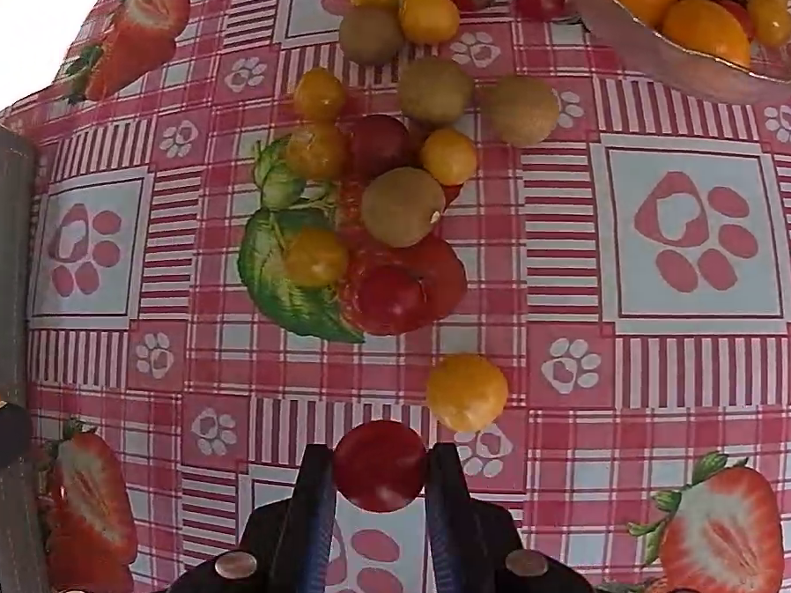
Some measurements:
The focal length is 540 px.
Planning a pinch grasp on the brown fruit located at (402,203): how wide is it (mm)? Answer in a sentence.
The true width of the brown fruit located at (402,203) is 28 mm.
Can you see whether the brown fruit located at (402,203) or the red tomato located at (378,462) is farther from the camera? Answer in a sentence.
Checking the brown fruit located at (402,203) against the red tomato located at (378,462), the farther from the camera turns out to be the brown fruit.
